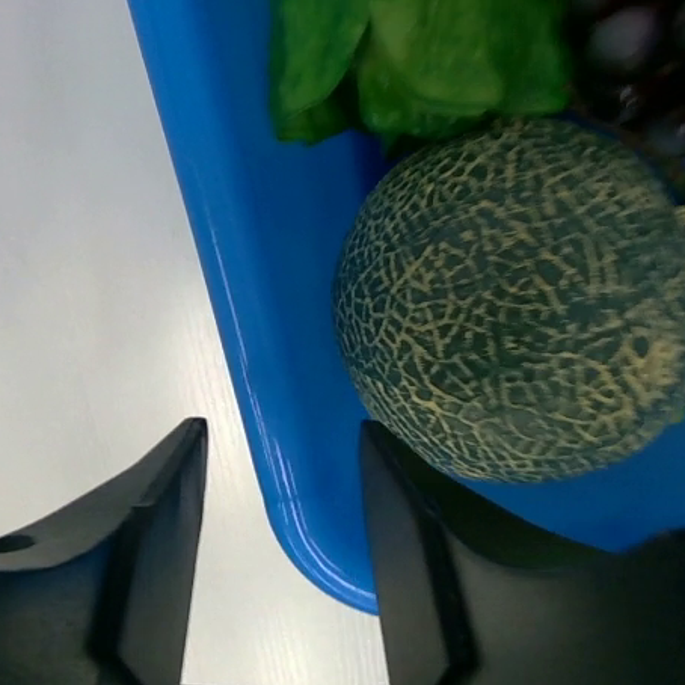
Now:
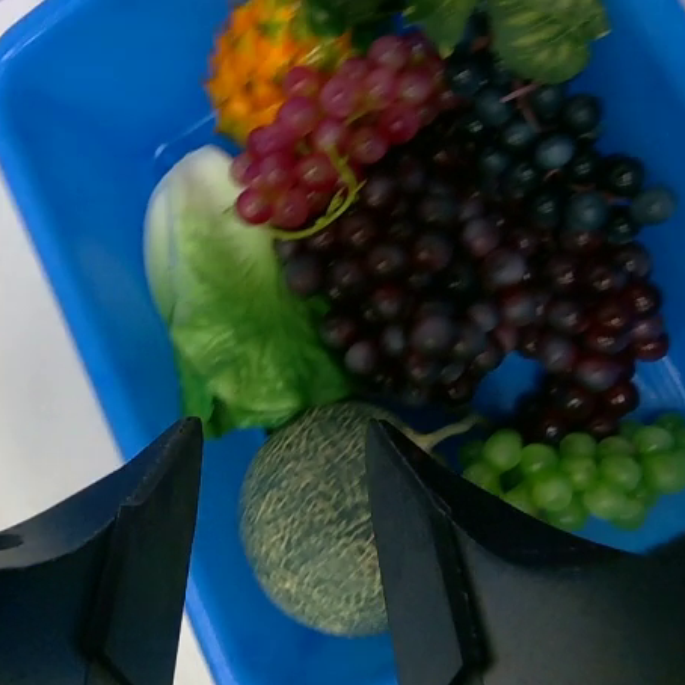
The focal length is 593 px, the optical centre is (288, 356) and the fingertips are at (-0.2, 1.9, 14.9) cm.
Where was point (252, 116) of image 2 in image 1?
out of view
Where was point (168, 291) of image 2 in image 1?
out of view
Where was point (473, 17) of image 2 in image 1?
out of view
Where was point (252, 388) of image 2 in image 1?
[432, 49]
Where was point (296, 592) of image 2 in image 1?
[443, 416]
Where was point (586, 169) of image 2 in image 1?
out of view
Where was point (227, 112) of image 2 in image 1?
out of view
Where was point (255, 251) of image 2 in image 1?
out of view
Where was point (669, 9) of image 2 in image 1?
out of view
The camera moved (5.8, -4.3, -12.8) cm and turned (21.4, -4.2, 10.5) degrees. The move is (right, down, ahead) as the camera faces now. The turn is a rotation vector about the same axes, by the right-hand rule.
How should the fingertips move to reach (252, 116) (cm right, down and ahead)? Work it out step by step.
Same point in image 1: out of view, so can't triangulate
Depth ~ 31.7 cm
Right of the camera = (x - centre x) * depth / focal length = (252 - 288) * 31.7 / 593 = -1.9 cm
Down from the camera = (y - centre y) * depth / focal length = (116 - 356) * 31.7 / 593 = -12.8 cm
From the fingertips = (right, down, depth) - fingertips = (-1.9, -12.8, 31.7) - (-0.2, 1.9, 14.9) = (-1.7, -14.7, 16.8) cm
Between the fingers? no
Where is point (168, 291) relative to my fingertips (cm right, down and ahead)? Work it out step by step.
Same point in image 1: out of view, so can't triangulate
Depth ~ 33.9 cm
Right of the camera = (x - centre x) * depth / focal length = (168 - 288) * 33.9 / 593 = -6.9 cm
Down from the camera = (y - centre y) * depth / focal length = (291 - 356) * 33.9 / 593 = -3.7 cm
From the fingertips = (right, down, depth) - fingertips = (-6.9, -3.7, 33.9) - (-0.2, 1.9, 14.9) = (-6.7, -5.6, 19.0) cm
Between the fingers? no
